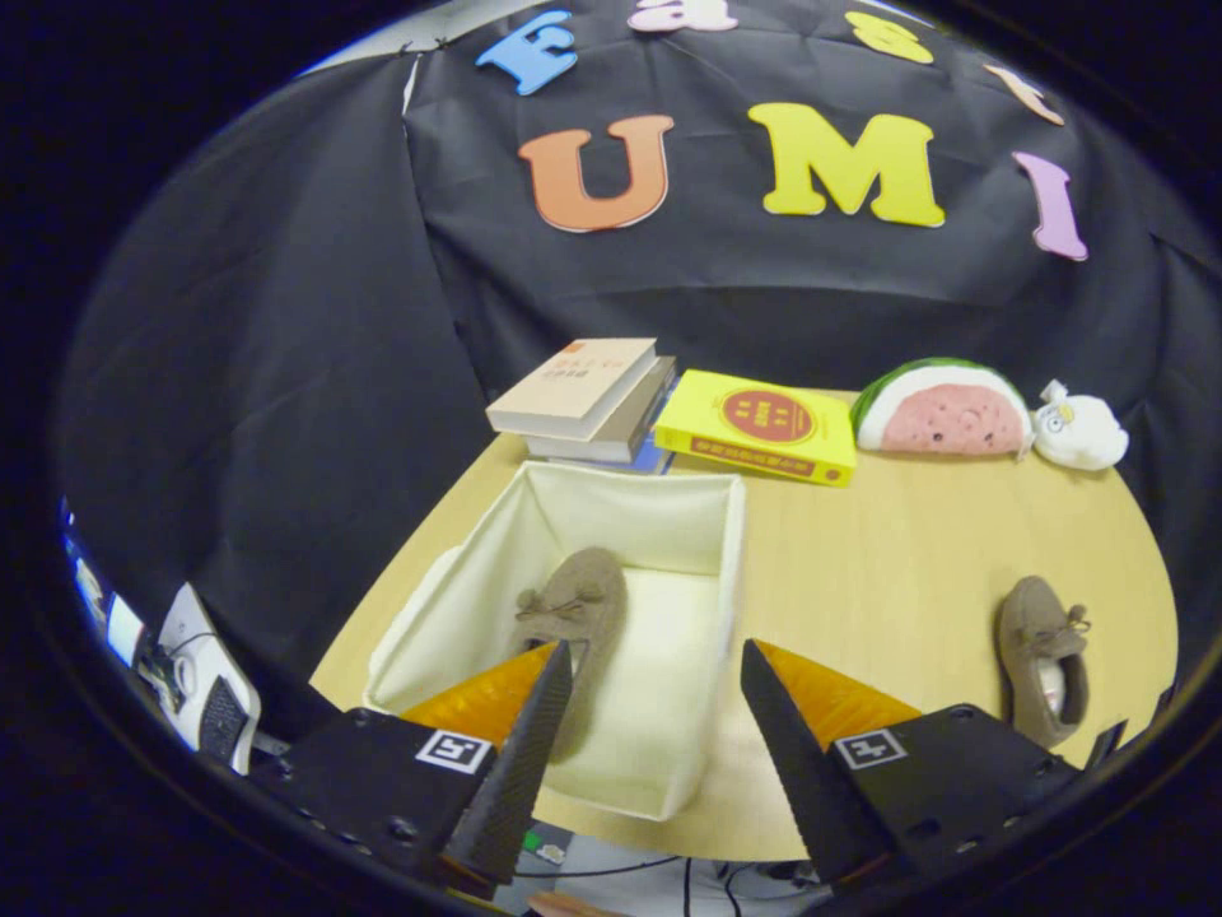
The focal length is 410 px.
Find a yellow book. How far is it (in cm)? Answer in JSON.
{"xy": [755, 424], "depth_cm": 53.5}
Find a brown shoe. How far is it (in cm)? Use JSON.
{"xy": [574, 613], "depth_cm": 30.9}
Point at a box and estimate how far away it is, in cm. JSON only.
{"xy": [665, 520], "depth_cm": 33.0}
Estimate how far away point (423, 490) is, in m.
0.886
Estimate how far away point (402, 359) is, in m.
0.762
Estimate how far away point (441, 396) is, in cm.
88.9
